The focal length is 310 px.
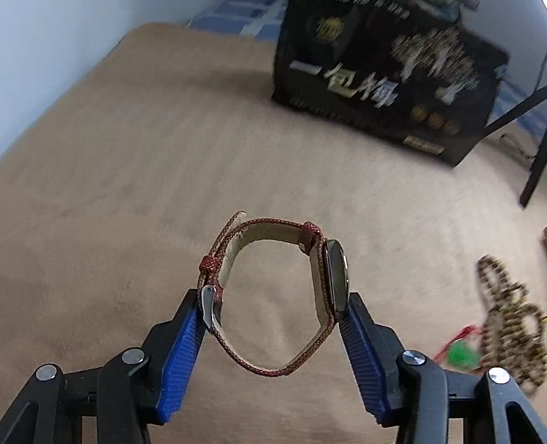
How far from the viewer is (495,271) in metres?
0.223

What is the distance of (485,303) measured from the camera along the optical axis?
0.663 ft

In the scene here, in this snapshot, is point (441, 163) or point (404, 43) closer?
point (404, 43)

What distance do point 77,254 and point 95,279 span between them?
2.6 centimetres

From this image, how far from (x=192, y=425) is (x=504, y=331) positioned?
0.770 ft

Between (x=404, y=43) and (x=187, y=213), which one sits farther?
(x=404, y=43)

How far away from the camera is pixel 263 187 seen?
240mm

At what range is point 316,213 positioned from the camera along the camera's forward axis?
0.233 m

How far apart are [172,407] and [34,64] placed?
0.367m

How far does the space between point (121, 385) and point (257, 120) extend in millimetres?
274

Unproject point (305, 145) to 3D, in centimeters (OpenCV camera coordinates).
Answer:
(3.0, -7.2, 28.1)

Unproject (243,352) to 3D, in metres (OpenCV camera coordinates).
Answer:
(-0.017, 0.075, 0.164)

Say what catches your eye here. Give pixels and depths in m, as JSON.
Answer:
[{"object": "watch", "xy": [270, 299], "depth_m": 0.186}]

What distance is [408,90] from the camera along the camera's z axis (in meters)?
0.267

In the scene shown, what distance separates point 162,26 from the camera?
399 millimetres

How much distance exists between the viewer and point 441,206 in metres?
0.261

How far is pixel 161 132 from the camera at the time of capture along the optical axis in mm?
264

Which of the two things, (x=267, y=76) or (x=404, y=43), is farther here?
(x=267, y=76)
